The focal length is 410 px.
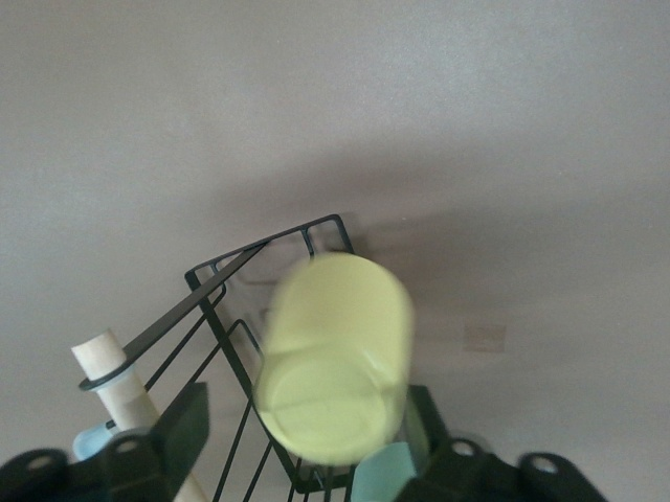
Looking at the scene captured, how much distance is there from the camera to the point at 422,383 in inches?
12.74

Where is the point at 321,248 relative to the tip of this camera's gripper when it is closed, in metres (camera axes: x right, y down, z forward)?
(-0.001, -0.063, 0.138)

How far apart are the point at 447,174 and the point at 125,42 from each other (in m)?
0.242

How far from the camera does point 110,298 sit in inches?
13.59

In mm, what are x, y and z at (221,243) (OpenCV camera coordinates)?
(-90, -7, 314)

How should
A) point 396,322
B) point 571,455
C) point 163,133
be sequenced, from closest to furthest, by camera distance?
point 396,322, point 163,133, point 571,455

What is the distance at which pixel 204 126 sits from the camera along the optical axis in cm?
28.9

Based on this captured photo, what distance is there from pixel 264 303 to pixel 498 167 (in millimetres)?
200

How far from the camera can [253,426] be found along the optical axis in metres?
0.362

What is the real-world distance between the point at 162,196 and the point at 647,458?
426 millimetres

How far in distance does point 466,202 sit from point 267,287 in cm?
16.1

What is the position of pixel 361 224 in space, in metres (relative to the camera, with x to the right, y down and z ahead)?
(0.017, -0.020, 0.293)

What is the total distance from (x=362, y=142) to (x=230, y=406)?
25.4 centimetres

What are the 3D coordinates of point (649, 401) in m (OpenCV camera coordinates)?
(0.232, 0.110, 0.298)

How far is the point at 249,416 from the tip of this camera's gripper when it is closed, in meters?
0.225

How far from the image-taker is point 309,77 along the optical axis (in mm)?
269

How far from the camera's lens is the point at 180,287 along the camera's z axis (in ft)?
1.085

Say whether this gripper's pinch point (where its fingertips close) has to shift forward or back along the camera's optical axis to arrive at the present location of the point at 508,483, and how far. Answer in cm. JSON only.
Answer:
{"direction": "back", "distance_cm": 6.2}

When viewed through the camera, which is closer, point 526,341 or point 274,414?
point 274,414

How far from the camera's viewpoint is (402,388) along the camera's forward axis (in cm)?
16.2

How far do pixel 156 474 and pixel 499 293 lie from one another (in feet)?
0.829

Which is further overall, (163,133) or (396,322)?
(163,133)

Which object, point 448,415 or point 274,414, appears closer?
point 274,414

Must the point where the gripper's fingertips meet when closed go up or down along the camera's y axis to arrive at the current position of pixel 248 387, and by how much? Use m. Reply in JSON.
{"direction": "down", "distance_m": 0.056}

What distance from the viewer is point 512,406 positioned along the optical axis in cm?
31.7

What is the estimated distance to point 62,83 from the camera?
0.969 feet

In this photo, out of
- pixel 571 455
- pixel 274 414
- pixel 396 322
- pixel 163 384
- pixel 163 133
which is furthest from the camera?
pixel 163 384
